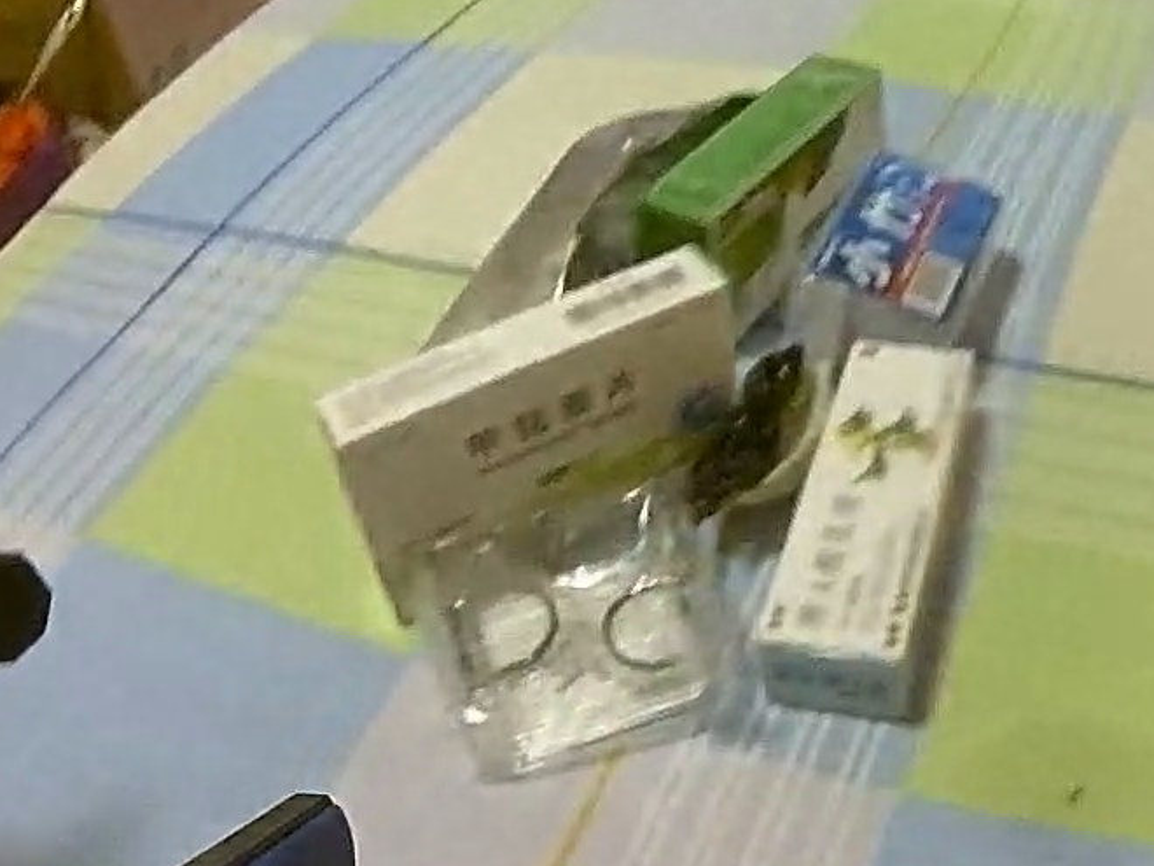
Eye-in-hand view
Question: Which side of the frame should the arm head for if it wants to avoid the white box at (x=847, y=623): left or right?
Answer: left

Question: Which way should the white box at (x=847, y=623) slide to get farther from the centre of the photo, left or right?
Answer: right

